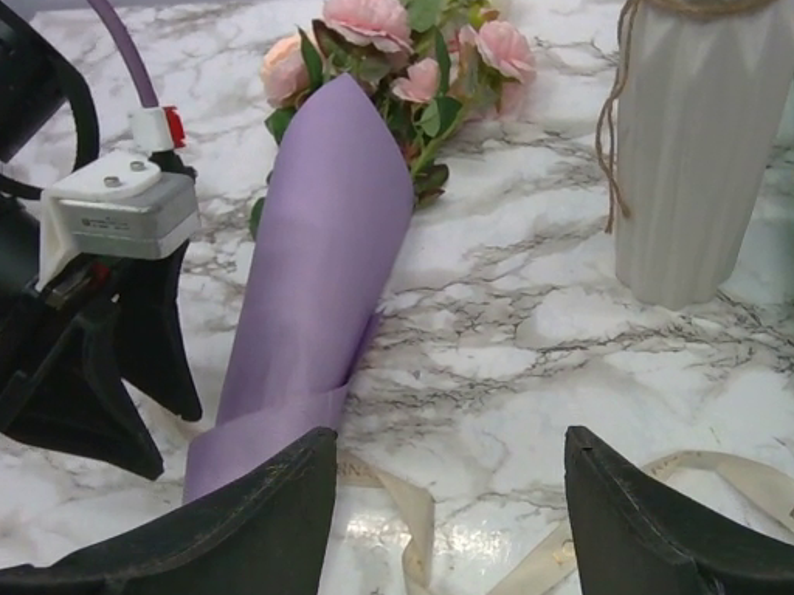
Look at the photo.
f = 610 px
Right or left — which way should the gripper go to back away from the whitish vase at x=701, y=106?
Left.
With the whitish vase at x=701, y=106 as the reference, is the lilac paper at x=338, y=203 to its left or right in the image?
Left.
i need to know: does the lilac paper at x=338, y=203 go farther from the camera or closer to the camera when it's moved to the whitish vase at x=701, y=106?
Closer.
